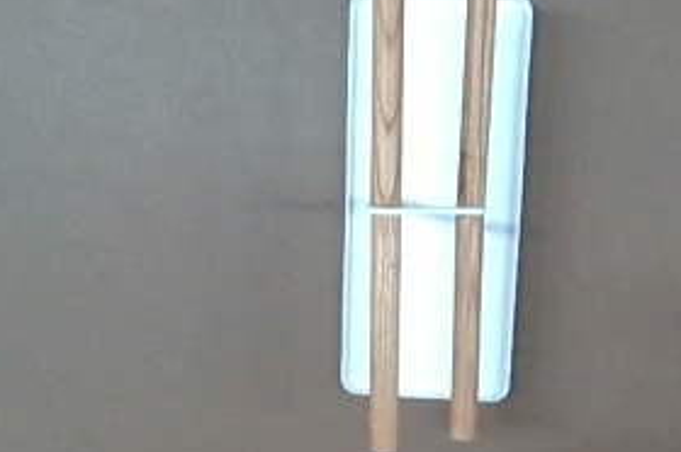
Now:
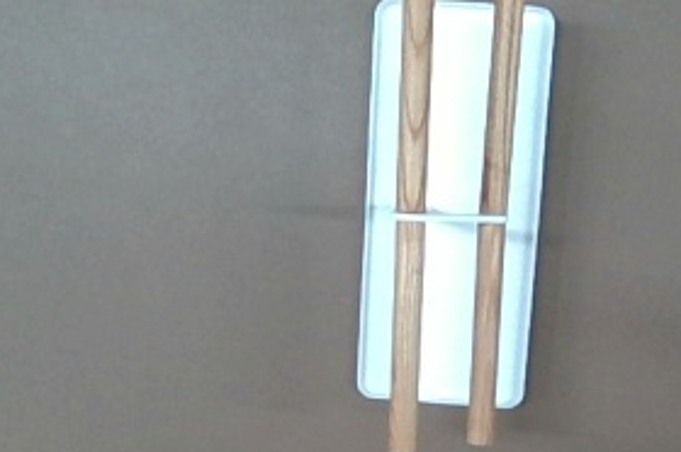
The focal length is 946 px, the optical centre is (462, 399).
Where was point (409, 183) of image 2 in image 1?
[383, 176]
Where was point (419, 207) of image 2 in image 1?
[394, 201]
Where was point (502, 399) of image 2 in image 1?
[486, 393]
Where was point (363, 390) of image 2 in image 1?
[346, 386]
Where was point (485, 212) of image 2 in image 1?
[463, 204]
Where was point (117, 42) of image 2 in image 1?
[91, 39]
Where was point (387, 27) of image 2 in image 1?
[362, 19]
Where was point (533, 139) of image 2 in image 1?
[513, 129]
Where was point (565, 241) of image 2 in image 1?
[548, 232]
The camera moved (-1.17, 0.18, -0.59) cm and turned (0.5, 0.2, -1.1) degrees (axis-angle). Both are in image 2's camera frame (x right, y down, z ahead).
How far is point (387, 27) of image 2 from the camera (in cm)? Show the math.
Match in image 1: (362, 19)
Lens distortion: small
Corrected for the turn = (362, 19) rotated by (-0.5, -0.2, 1.1) degrees = (366, 27)
Disparity in x = 366 - 387 = -21 px
Pixels from centre = 366 - 462 = -96 px
Depth = (focal length * move right - pixels from centre * move ahead) / disparity = (946 * (-1.17) - (-96) * (-0.59)) / (-21) = (-1106.82 - 56.64) / (-21) = -1163.46 / (-21) = 55.4 cm
